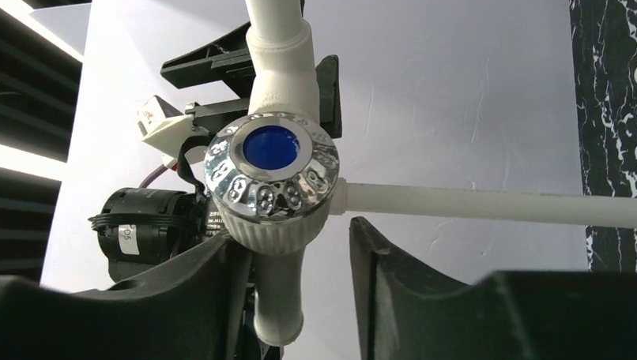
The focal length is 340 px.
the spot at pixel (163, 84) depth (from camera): 69.6 cm.
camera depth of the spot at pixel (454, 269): 56.5 cm.
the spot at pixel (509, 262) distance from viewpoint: 55.8 cm.
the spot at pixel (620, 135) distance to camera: 43.9 cm.
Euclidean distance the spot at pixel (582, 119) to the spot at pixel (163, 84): 74.7 cm.
